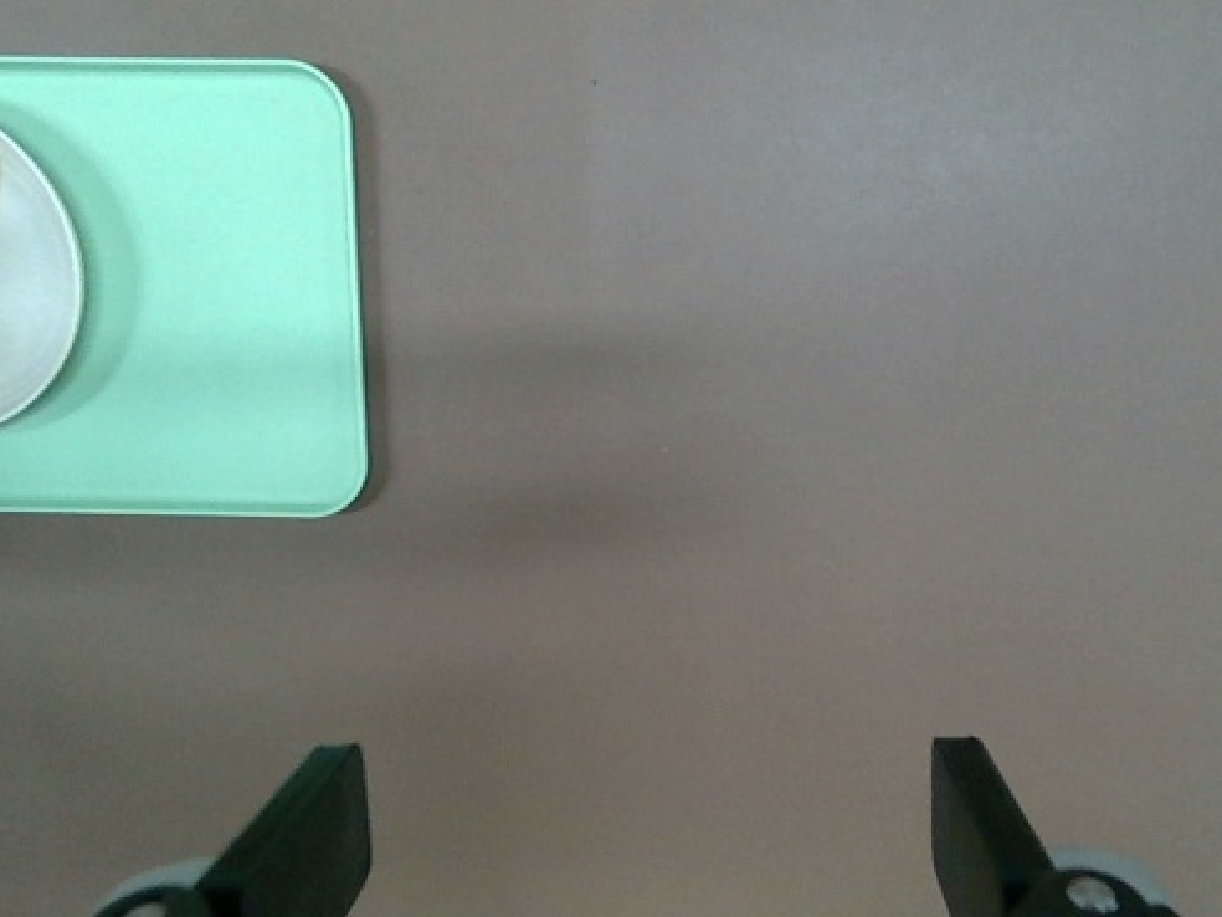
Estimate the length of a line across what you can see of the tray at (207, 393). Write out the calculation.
Real size: about 26.8 cm
Edge pixels: (140, 60), (140, 513)
Size in the image = 513 - 60 = 453 px
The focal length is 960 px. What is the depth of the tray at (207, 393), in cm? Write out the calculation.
Depth = focal length * real size / size in the image = 960 * 26.8 / 453 = 56.8 cm
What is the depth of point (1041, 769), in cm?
60.8
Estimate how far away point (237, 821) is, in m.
0.626
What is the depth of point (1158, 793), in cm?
61.0
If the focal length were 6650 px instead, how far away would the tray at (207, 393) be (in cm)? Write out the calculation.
Depth = focal length * real size / size in the image = 6650 * 26.8 / 453 = 393.4 cm
